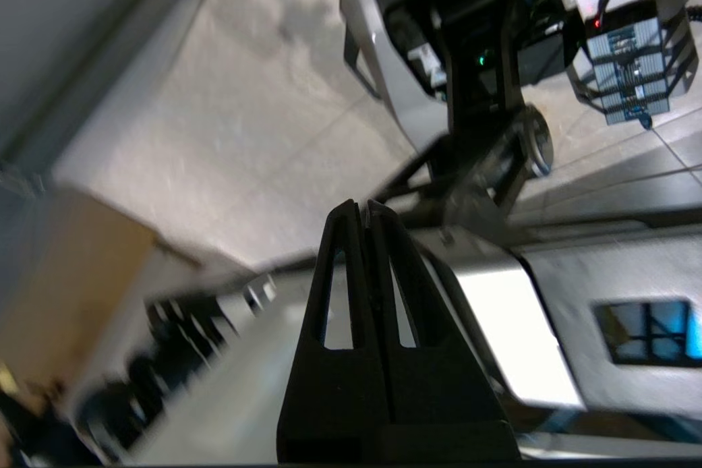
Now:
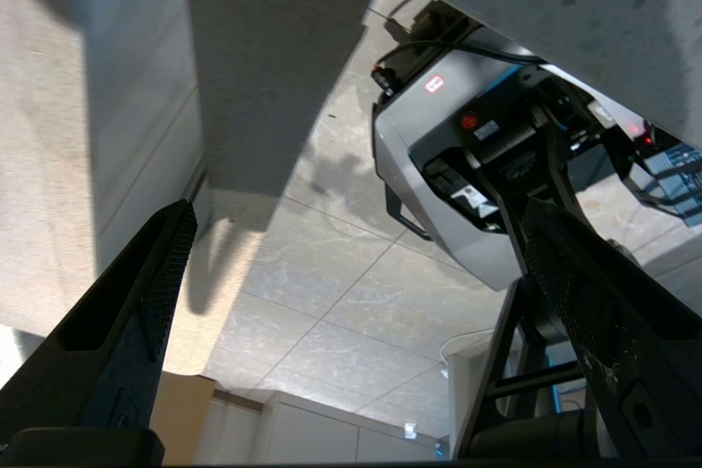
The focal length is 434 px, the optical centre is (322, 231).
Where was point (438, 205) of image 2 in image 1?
[393, 58]
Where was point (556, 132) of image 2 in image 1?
[518, 5]
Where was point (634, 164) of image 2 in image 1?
[579, 50]
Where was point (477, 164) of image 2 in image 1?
[438, 23]
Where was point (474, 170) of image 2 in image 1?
[434, 31]
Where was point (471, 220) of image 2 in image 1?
[420, 84]
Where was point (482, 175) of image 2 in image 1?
[441, 37]
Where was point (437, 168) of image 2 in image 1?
[399, 18]
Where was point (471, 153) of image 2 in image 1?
[436, 8]
